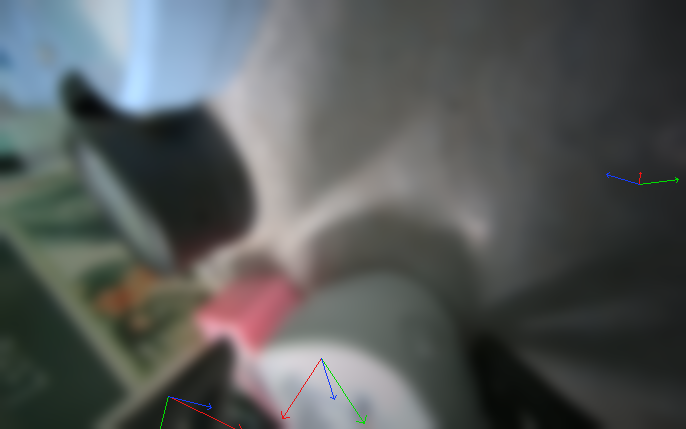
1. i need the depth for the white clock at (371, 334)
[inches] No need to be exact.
roughly 3 inches
